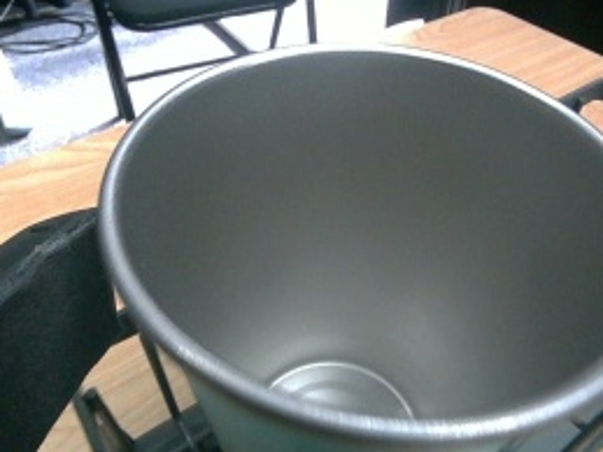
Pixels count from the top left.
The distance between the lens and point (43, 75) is 1558 mm.
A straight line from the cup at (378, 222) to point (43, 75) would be 1710 mm long.
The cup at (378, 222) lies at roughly 129 mm from the camera.
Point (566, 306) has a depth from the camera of 92 mm.
